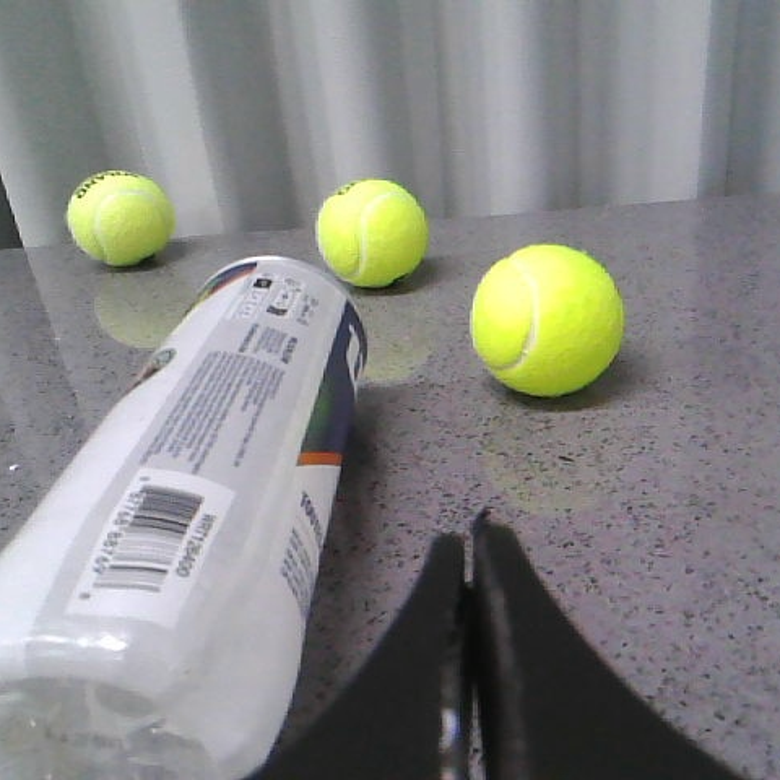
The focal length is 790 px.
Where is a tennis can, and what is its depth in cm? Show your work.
Location: (205, 489)
Edge pixels: (41, 502), (317, 561)
Span in pixels = √((317 - 41)² + (561 - 502)²) = 282 px
Actual span ≈ 6.5 cm
Depth = focal length × actual span / span in pixels = 790 × 6.5 / 282 = 18.2 cm
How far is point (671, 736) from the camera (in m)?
0.067
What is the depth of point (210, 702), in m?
0.149
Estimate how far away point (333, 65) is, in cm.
61.1
